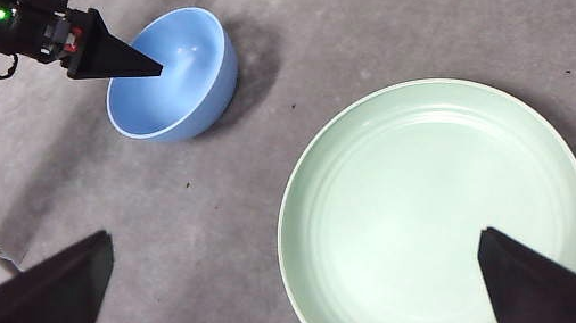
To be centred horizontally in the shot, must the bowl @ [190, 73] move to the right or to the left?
right

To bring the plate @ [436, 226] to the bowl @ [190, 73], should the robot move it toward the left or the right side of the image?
left

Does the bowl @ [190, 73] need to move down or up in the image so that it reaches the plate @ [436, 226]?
down

